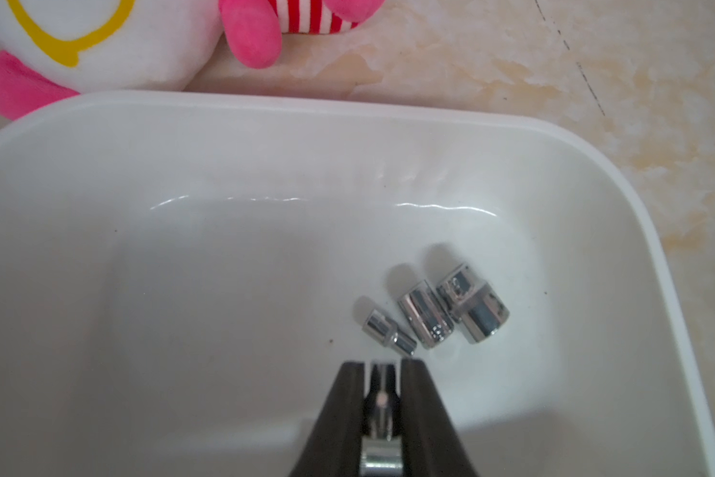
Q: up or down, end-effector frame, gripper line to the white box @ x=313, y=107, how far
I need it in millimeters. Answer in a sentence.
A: Shift 59 millimeters up to line up.
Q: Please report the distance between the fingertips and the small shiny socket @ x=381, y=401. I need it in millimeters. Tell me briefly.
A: roughly 17 millimeters
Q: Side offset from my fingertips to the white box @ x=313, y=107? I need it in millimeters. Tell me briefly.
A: 25 millimeters to the left or so.
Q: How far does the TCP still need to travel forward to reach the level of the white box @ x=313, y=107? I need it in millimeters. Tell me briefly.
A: About 64 millimeters, forward only.
